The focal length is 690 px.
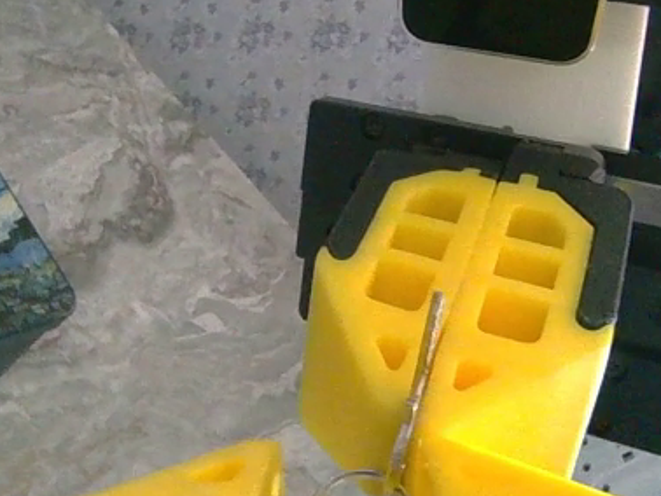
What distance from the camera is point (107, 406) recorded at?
17.74 inches

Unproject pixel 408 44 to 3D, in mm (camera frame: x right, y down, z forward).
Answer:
(85, -223, 741)

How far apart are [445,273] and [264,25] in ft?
2.342

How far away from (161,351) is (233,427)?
0.079 m

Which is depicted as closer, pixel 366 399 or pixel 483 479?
pixel 483 479

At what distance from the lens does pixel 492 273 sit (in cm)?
11.7

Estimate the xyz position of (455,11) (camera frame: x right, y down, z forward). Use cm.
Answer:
(2.7, -5.1, 14.5)

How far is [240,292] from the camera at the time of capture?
24.99 inches

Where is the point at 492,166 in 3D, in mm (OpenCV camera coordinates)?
(35, -18, 147)

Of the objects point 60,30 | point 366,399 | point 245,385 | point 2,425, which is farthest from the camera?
point 60,30

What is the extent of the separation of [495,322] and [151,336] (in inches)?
17.19

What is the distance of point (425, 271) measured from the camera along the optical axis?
0.117 m

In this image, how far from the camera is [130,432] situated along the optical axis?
45.2 centimetres

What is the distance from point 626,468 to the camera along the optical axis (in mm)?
470

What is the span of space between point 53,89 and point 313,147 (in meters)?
0.511

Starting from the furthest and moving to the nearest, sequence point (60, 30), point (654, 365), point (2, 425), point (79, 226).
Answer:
point (60, 30)
point (79, 226)
point (2, 425)
point (654, 365)

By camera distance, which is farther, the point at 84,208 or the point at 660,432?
the point at 84,208

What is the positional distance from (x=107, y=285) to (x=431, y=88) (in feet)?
1.309

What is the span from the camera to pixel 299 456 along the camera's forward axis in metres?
0.561

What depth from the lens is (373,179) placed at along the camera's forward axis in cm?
13.8

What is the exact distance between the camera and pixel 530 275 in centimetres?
12.1

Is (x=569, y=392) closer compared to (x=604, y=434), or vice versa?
(x=569, y=392)
